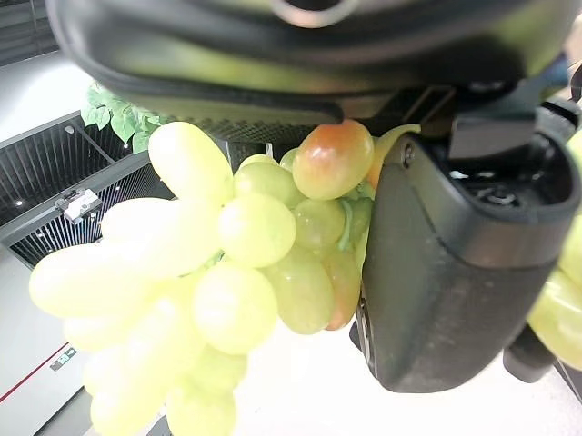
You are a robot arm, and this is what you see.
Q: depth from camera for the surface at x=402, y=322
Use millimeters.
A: Roughly 67 millimeters.
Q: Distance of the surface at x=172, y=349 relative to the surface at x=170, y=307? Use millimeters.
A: They're about 11 millimeters apart.
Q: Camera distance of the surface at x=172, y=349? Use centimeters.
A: Close to 7.6 centimeters.
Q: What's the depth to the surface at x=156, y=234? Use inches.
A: The surface at x=156, y=234 sits about 3.0 inches away.
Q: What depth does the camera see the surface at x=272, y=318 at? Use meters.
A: The depth is 0.075 meters.
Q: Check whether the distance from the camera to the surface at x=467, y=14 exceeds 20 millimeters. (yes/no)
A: Yes.
